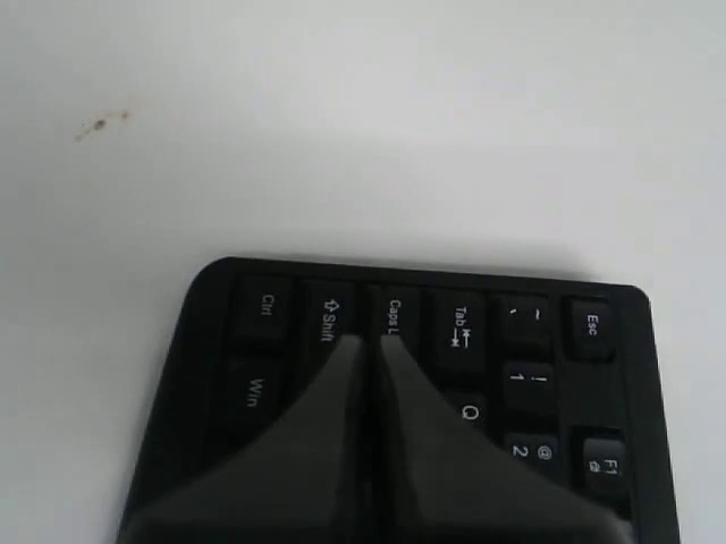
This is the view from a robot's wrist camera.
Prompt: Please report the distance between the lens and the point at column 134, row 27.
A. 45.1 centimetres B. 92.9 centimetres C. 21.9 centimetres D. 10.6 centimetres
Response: C. 21.9 centimetres

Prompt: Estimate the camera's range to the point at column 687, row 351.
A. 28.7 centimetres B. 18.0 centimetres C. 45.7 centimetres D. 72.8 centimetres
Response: B. 18.0 centimetres

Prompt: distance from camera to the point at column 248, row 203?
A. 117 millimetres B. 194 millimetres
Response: B. 194 millimetres

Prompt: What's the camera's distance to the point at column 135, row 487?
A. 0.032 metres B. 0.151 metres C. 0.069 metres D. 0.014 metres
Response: B. 0.151 metres

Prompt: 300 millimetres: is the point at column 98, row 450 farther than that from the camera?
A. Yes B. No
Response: B. No

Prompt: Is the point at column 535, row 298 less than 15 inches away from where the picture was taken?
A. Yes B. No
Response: A. Yes

